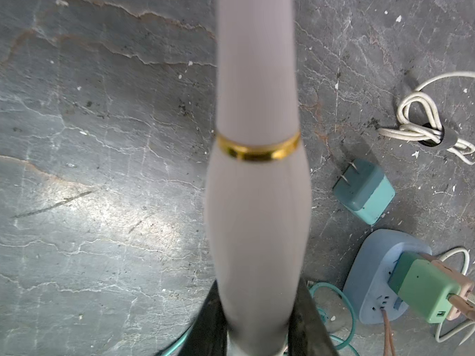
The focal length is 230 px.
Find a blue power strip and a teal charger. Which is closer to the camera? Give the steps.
Blue power strip: at (377, 282), depth ≈ 24.0 cm
Teal charger: at (364, 191), depth ≈ 19.7 cm
Compare the depths: 19.7 < 24.0
Closer to the camera: teal charger
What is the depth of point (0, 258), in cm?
12.8
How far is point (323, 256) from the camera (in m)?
0.239
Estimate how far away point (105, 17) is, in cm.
11.8
